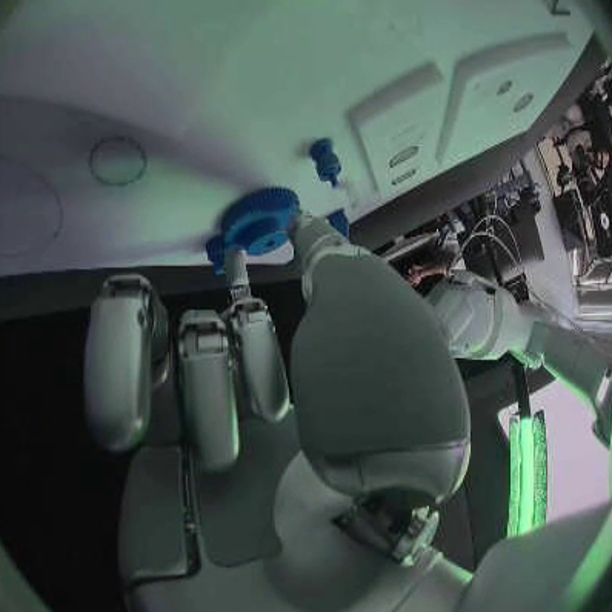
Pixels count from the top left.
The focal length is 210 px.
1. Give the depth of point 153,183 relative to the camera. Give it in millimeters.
72
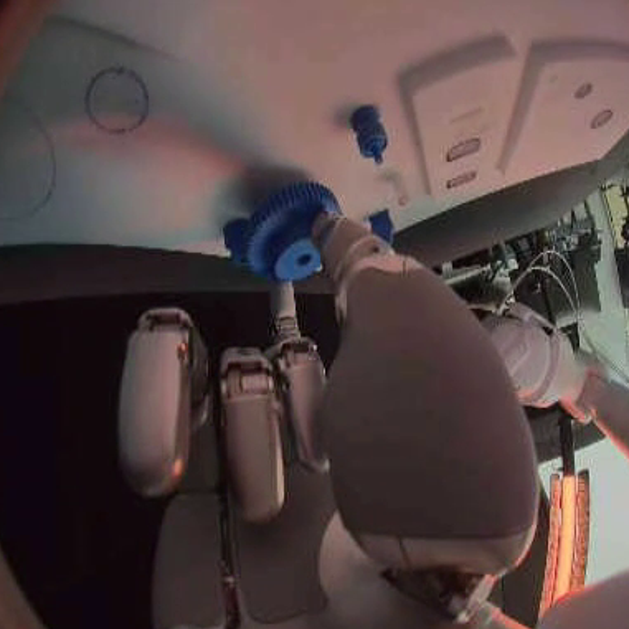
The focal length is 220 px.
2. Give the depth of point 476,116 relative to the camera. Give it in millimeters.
78
